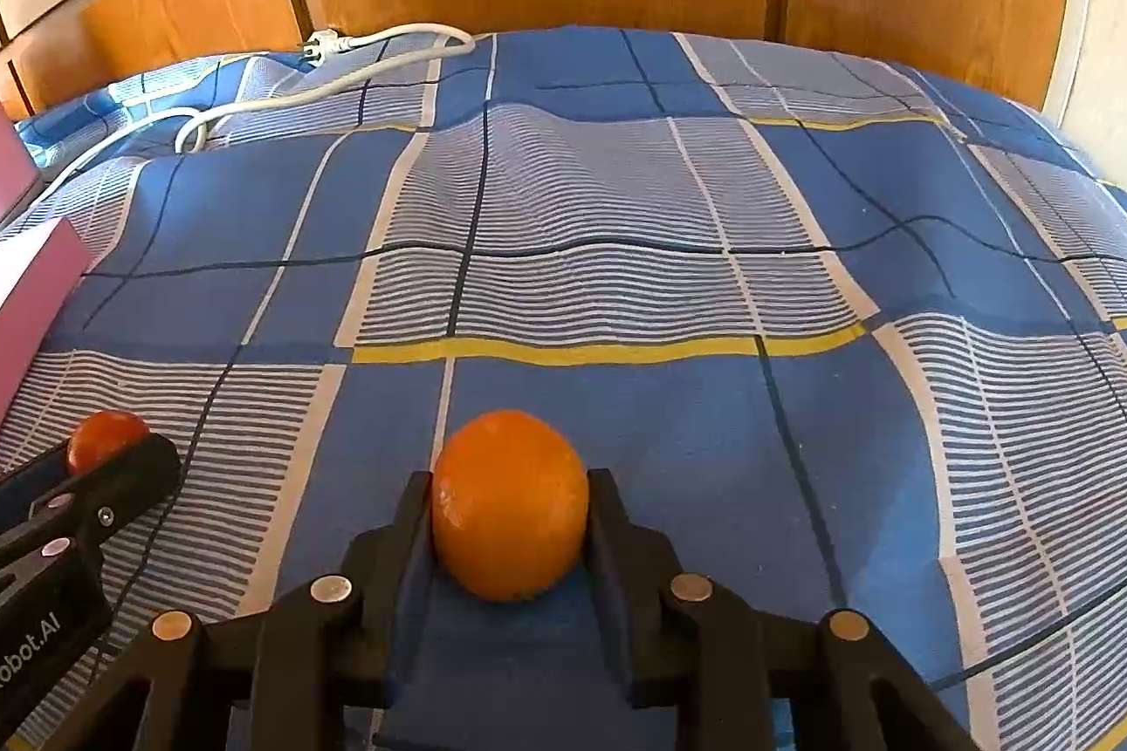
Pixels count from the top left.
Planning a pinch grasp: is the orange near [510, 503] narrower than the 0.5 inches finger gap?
No.
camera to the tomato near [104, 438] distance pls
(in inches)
4.8 inches.
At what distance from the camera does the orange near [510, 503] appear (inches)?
3.8 inches.
